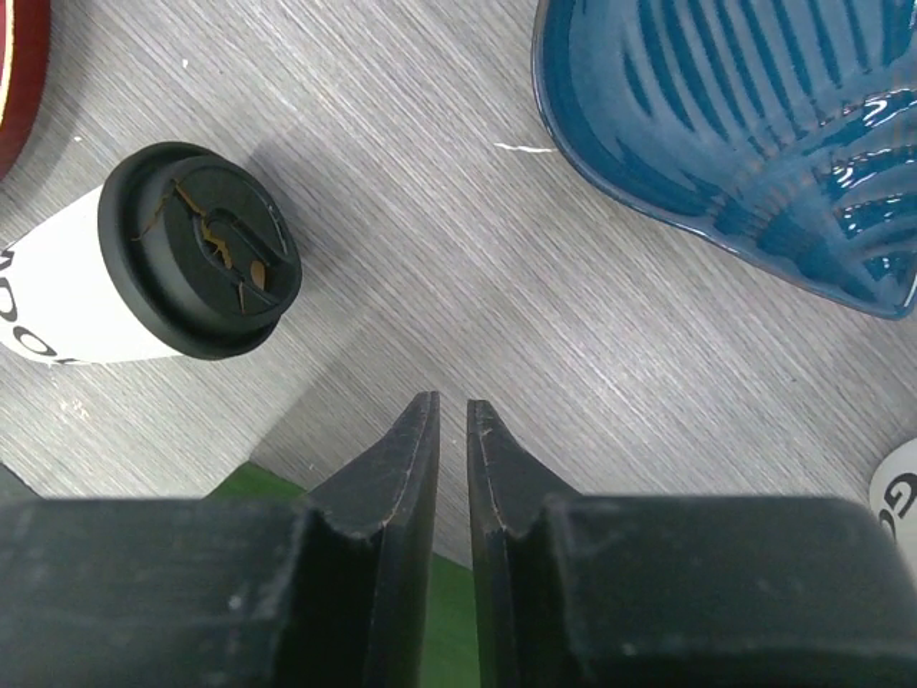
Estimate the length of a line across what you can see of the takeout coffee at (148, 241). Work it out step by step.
Real size ~ 7.8 cm
Edge pixels: (146, 150), (152, 357)
Size in pixels = sqrt((152 - 146)**2 + (357 - 150)**2) = 207 px
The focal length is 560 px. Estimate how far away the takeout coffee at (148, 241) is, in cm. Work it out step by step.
Distance from the camera = focal length * real size / size in pixels = 560 * 7.8 / 207 = 21.1 cm
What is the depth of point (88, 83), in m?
0.264
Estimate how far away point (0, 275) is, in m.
0.230
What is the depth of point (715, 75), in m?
0.202
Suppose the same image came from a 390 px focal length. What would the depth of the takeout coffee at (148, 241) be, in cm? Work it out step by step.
Distance from the camera = focal length * real size / size in pixels = 390 * 7.8 / 207 = 14.7 cm
